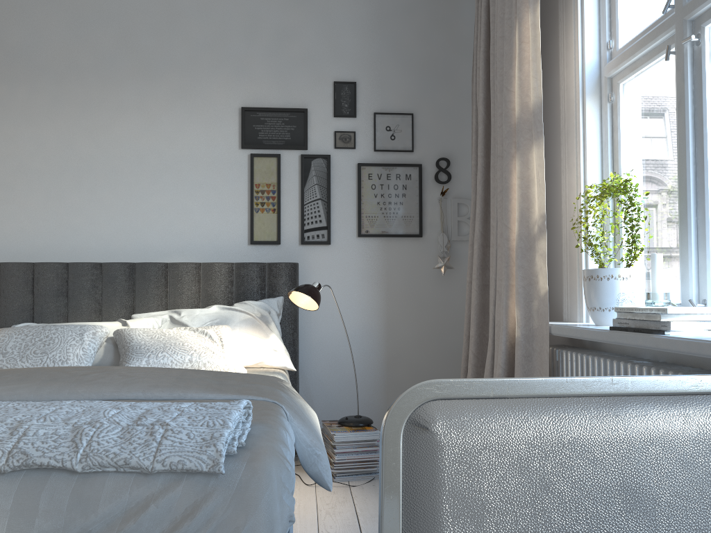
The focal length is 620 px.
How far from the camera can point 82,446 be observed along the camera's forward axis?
122 cm

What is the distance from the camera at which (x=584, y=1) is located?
2.55m

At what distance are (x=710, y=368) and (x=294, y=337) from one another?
2.00 meters

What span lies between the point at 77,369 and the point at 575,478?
2.01 meters

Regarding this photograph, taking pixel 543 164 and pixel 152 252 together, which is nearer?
pixel 543 164

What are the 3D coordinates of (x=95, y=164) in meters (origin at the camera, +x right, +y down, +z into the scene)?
(-1.41, -0.61, 3.34)

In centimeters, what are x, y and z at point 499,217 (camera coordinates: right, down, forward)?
(65, -27, 279)

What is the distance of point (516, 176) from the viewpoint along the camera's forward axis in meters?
2.58

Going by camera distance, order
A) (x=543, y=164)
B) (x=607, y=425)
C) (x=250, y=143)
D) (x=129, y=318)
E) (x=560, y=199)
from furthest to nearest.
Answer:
(x=250, y=143) → (x=129, y=318) → (x=560, y=199) → (x=543, y=164) → (x=607, y=425)

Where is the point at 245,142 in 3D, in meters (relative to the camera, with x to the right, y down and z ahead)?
(-0.61, -0.75, 3.40)

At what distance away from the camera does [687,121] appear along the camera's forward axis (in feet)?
6.51

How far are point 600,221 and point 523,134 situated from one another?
1.64ft

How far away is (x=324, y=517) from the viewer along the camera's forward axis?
2407mm

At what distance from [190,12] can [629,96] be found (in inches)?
92.5

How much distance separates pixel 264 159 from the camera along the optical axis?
11.2 ft

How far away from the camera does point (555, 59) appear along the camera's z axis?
111 inches

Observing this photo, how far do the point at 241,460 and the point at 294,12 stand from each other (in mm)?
2885

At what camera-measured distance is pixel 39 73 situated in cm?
333

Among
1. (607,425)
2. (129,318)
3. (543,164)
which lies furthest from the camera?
(129,318)

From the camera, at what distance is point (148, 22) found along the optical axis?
3.39 metres

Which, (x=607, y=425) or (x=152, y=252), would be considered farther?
(x=152, y=252)

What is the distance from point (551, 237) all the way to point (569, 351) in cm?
70
